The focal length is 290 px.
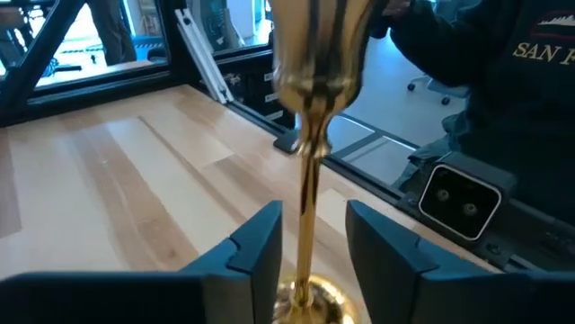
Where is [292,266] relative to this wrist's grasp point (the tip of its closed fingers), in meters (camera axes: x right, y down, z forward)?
(-0.008, 0.049, 0.085)

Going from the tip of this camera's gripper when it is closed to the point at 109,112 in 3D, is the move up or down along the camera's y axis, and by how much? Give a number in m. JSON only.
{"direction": "up", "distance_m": 0.090}

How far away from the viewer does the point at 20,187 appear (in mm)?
260

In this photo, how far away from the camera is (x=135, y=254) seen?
202 mm

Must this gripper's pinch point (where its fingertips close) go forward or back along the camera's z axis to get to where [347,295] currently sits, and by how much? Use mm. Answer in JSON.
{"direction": "forward", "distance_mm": 67}

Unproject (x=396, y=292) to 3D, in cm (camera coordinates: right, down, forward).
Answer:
(2.5, 2.9, 6.6)

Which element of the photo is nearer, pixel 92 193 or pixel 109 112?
pixel 92 193

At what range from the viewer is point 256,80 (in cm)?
57.3

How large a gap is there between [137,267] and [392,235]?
18.2 centimetres

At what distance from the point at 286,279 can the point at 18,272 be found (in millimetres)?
175

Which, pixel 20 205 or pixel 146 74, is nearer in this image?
pixel 20 205

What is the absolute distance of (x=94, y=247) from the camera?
0.206 metres

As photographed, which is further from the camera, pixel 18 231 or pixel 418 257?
pixel 18 231

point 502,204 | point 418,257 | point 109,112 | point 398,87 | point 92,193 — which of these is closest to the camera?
point 418,257

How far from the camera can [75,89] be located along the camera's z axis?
42.4 cm

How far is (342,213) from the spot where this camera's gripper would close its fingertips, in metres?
0.133

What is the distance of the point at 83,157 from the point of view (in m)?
0.302

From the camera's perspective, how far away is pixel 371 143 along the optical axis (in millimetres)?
2087

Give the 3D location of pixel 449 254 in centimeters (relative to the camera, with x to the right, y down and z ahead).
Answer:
(3.6, 2.0, 6.5)

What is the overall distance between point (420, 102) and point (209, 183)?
2.724 meters

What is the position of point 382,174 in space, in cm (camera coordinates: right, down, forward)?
(56.8, 5.5, 178.2)

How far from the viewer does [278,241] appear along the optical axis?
9.1cm

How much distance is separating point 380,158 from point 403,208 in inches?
69.60

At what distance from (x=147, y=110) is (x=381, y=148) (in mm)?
1830

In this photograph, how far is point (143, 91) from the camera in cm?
45.0

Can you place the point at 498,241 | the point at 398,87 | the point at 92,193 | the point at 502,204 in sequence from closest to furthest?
the point at 502,204 → the point at 498,241 → the point at 92,193 → the point at 398,87

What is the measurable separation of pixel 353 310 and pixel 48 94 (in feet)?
1.527
